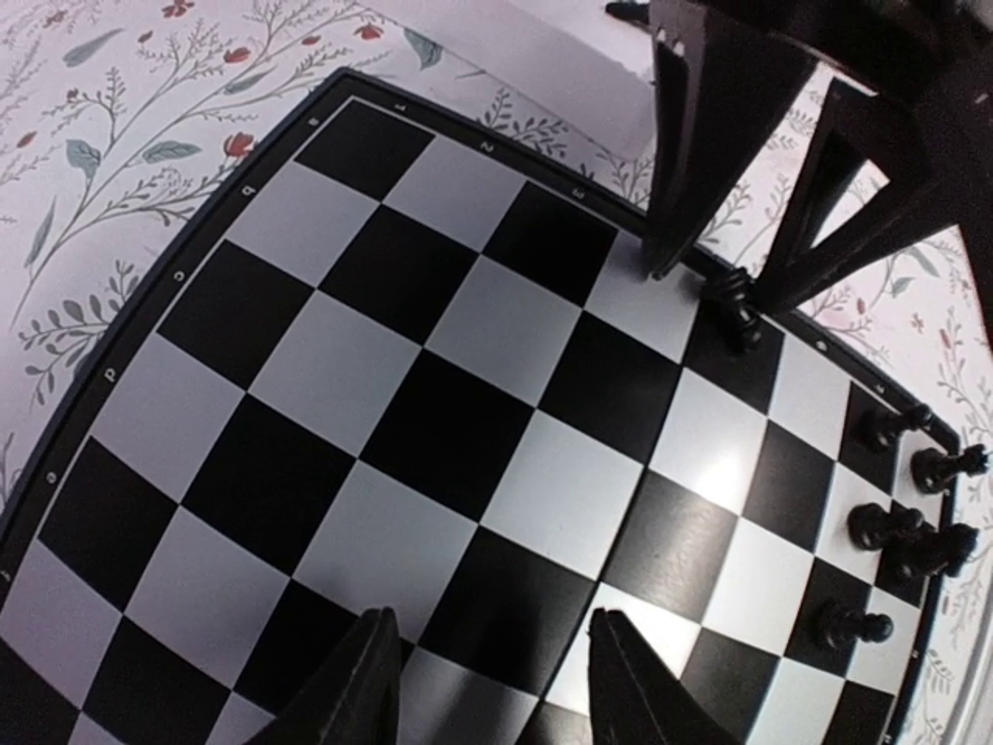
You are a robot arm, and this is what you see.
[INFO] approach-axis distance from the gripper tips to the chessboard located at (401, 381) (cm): 4.9
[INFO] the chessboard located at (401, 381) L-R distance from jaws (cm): left 2.2
